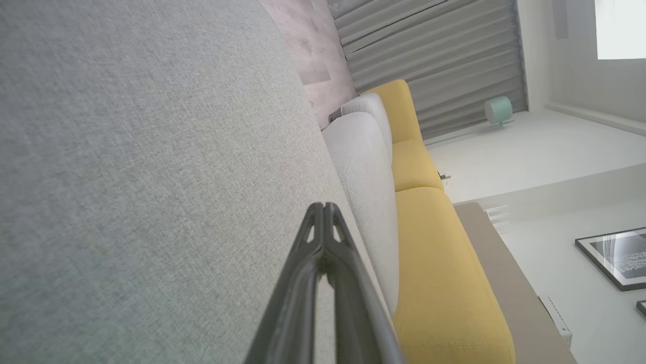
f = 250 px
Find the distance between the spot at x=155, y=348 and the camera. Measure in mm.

112

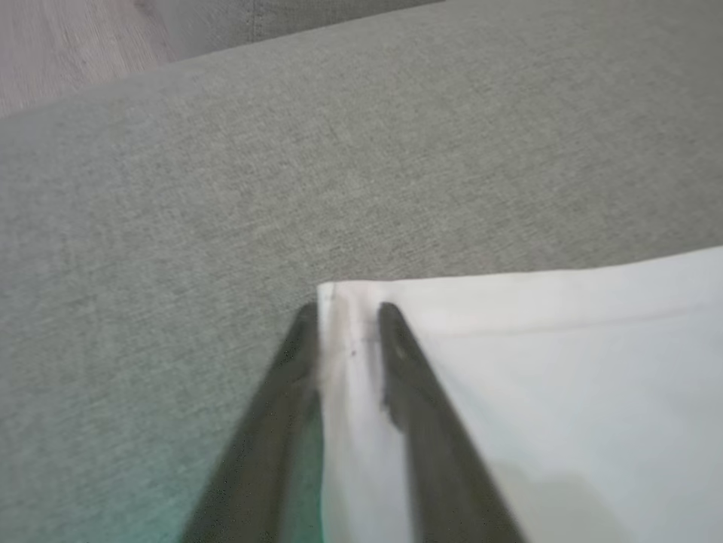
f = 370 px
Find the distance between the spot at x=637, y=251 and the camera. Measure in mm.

122

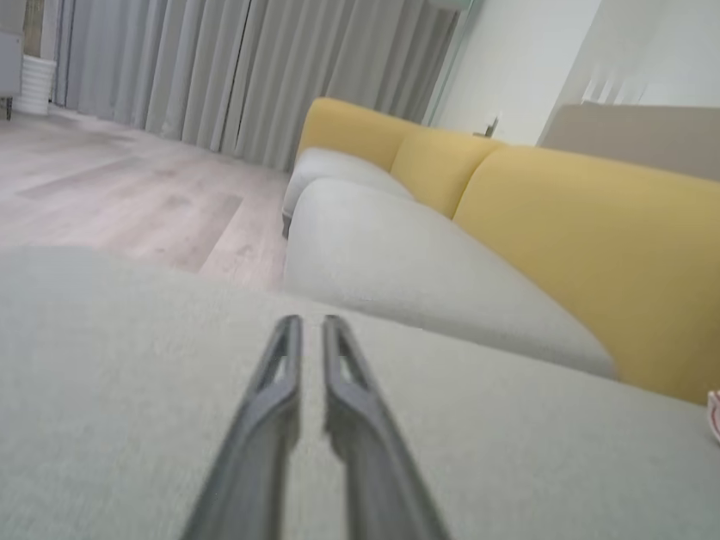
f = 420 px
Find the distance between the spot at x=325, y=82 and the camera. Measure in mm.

3551

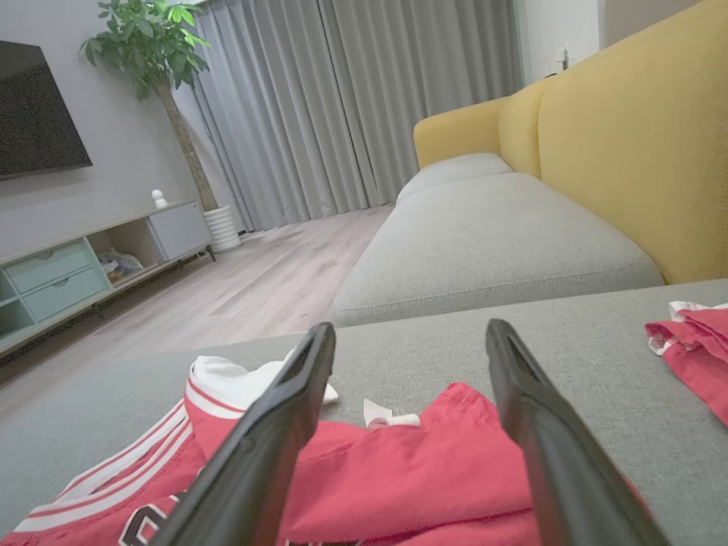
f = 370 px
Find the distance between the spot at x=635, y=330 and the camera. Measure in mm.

298

